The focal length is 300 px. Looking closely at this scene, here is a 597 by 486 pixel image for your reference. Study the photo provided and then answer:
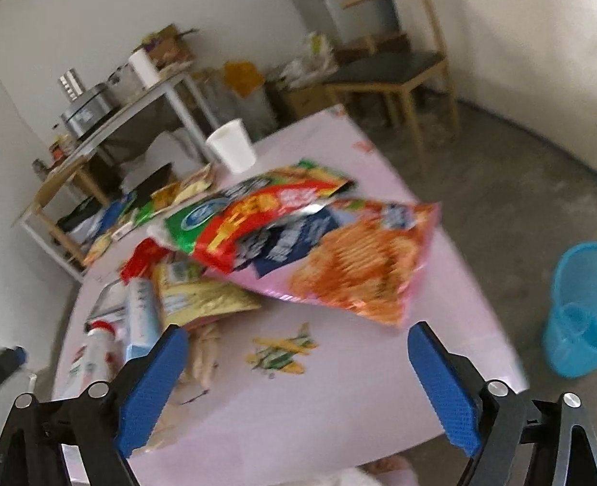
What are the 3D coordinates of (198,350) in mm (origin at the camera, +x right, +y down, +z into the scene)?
(-96, 102, 258)

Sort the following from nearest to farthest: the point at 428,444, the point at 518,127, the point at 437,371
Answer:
the point at 437,371, the point at 428,444, the point at 518,127

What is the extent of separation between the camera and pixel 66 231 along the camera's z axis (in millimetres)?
1306

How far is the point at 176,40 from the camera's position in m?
1.631

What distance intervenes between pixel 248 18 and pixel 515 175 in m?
2.082

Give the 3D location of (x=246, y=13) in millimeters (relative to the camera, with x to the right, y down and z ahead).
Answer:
(-392, -1744, 1726)

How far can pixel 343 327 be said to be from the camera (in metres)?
0.234

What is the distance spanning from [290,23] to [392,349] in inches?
95.47

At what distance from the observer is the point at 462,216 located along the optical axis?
2.703 ft

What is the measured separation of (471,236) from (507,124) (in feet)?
2.423

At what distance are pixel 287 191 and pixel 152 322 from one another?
0.183 metres

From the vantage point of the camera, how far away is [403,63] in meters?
0.878

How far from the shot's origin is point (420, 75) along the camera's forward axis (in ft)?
2.576

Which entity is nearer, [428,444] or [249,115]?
[428,444]

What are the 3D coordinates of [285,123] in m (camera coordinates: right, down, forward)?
(-0.087, -0.792, 1.847)

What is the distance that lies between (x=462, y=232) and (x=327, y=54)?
143.9 centimetres

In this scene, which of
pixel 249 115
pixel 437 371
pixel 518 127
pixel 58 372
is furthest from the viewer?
pixel 249 115

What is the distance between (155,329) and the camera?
0.244 meters

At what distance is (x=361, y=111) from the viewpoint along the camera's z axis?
1.614 meters

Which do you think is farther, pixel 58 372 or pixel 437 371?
pixel 58 372

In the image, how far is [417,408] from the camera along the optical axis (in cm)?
16.6

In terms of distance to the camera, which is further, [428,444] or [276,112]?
[276,112]

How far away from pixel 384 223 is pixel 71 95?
1472mm
